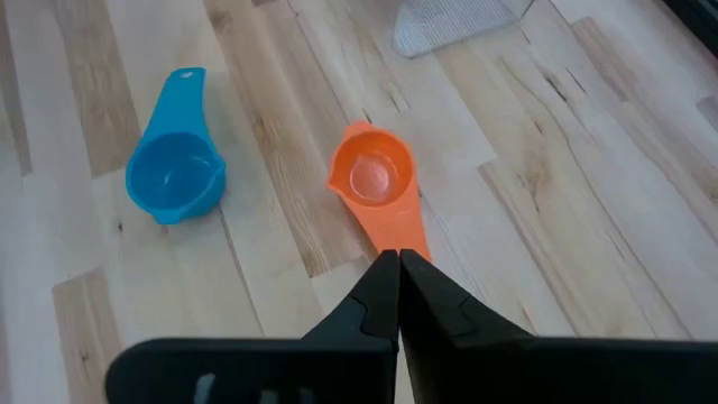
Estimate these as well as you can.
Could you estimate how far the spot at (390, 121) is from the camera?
around 12.1 inches
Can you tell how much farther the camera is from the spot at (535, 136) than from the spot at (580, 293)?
around 1.6 inches
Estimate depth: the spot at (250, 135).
around 12.0 inches
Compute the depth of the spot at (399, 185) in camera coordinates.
around 10.6 inches
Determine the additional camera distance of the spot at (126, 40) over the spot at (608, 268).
around 2.9 inches
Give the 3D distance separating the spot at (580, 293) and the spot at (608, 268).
around 1.2 inches
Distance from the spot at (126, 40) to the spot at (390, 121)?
around 10.3 inches
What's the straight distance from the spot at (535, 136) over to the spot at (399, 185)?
around 5.1 inches
